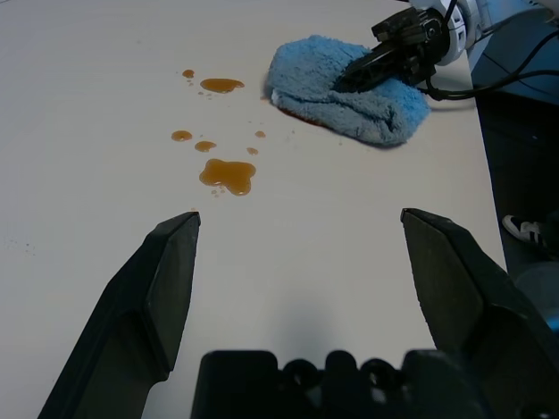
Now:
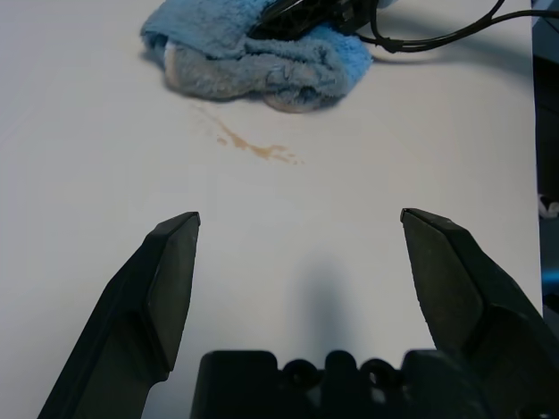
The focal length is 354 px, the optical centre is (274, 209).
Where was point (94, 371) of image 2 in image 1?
on the gripper
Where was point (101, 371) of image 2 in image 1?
on the gripper
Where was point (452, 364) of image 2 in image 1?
on the gripper
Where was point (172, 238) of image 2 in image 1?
on the gripper
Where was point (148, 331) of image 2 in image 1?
on the gripper
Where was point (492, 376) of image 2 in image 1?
on the gripper
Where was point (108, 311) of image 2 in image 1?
on the gripper
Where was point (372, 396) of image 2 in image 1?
on the gripper
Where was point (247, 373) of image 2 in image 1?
on the gripper
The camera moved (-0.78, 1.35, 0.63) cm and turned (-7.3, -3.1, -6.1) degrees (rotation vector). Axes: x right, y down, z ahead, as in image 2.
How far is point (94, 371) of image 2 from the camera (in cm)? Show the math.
In image 1: it moves with the camera, so can't triangulate
Depth ≈ 6.5 cm
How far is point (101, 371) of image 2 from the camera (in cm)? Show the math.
In image 1: it moves with the camera, so can't triangulate
Depth ≈ 6.8 cm
